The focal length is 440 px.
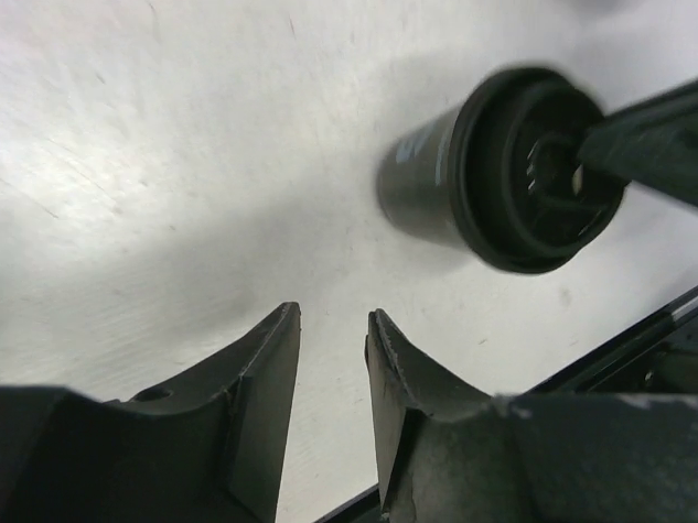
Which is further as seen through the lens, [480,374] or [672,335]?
[672,335]

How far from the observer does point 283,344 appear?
11.6cm

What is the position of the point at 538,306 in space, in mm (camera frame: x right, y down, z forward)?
(142, 34, 322)

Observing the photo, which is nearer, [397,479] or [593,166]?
[397,479]

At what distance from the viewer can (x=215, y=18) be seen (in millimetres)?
214

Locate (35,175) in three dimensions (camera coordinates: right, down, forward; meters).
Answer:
(-0.138, -0.038, 0.188)

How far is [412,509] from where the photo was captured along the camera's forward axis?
65 mm

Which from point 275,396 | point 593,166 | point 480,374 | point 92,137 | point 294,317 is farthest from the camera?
point 480,374

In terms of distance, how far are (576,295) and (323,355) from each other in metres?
0.21

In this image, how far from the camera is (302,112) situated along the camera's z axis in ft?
0.77

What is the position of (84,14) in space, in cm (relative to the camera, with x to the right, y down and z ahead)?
(-11.8, -11.0, 19.1)

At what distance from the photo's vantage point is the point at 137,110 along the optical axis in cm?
20.3

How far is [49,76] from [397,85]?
0.18 metres

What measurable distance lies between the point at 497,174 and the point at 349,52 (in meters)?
0.13

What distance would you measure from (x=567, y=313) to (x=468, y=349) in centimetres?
9.8

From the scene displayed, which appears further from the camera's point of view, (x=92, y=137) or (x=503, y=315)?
(x=503, y=315)

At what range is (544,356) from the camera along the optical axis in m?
0.33

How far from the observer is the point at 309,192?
0.24 meters

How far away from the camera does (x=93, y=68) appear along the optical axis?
19.4 cm

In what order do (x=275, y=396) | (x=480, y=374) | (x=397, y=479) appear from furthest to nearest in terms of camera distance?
(x=480, y=374) > (x=275, y=396) > (x=397, y=479)

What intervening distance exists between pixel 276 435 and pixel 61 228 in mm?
152

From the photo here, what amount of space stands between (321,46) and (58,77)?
0.420 ft

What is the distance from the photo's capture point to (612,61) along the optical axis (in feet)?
1.10
